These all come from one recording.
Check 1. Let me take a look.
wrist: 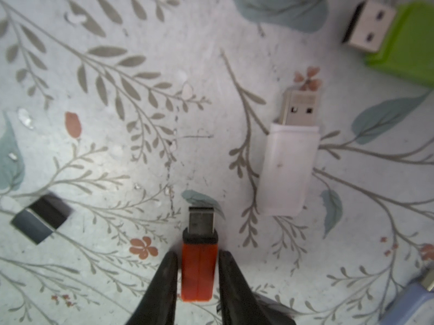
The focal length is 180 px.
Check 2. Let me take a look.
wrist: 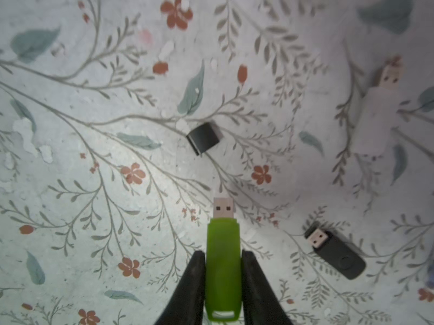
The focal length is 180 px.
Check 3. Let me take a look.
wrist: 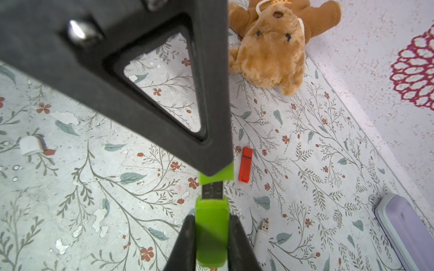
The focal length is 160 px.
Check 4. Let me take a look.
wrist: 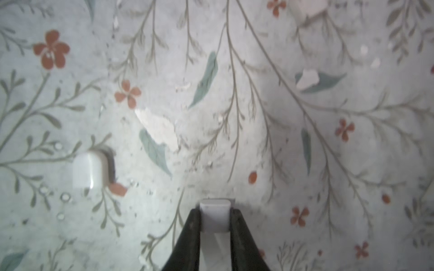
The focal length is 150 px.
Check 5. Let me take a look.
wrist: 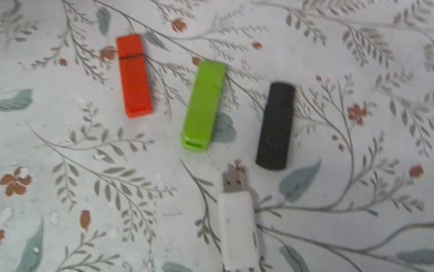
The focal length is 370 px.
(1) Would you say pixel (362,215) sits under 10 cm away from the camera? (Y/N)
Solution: N
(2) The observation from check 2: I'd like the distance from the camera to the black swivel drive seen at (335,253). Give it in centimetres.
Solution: ~13.4 cm
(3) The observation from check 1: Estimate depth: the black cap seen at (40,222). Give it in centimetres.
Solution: ~7.1 cm
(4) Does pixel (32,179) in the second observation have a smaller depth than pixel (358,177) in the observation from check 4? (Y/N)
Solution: N
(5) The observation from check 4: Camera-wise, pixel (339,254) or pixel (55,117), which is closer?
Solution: Pixel (55,117)
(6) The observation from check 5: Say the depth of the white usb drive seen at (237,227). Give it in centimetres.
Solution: ~21.7 cm
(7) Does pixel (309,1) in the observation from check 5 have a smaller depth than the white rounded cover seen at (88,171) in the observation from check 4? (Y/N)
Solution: N
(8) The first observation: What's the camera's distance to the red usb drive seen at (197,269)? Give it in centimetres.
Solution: ~9.2 cm
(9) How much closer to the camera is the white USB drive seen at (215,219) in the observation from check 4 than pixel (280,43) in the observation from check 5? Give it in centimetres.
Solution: 17.1 cm
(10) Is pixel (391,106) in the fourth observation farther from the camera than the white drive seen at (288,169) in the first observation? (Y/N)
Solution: Y
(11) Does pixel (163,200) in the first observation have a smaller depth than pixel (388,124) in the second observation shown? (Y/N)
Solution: Y
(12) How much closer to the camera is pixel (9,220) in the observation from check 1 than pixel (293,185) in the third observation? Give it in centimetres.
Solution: 23.4 cm
